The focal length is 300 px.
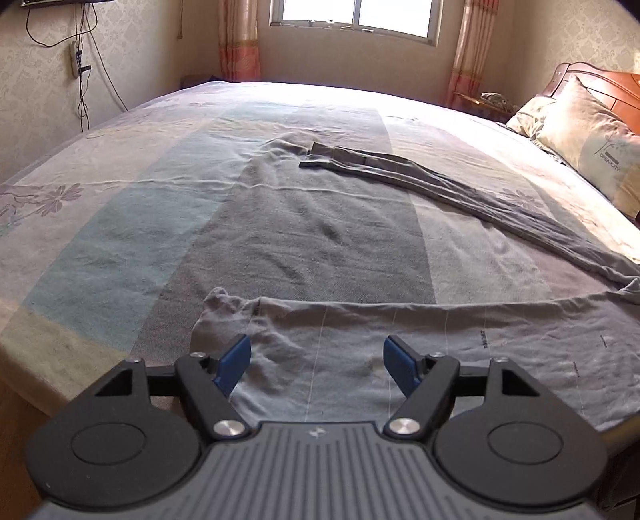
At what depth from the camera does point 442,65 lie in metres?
1.925

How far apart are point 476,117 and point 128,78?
2076 millimetres

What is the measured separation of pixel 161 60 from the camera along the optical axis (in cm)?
155.8

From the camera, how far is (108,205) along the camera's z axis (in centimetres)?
32.9

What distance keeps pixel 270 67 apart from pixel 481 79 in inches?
71.15

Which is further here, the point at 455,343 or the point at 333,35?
the point at 333,35

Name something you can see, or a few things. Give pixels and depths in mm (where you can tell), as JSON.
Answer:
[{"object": "window", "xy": [352, 15]}, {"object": "wooden headboard", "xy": [608, 80]}, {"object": "bed", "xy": [159, 223], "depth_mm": 304}]

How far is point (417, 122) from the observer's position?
0.789m

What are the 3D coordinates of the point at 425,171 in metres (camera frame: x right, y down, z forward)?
(0.179, -0.161, 0.448)

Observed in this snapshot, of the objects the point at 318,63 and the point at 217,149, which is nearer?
the point at 217,149

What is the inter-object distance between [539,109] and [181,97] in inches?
71.51

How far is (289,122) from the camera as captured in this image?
630 mm

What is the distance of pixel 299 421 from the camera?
0.545 feet

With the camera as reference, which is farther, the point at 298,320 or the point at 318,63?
the point at 318,63

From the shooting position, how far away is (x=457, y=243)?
0.320 meters

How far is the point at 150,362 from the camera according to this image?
18.5 cm

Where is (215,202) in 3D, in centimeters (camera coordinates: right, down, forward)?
(-12.3, -8.2, 34.3)

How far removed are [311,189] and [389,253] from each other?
0.474ft
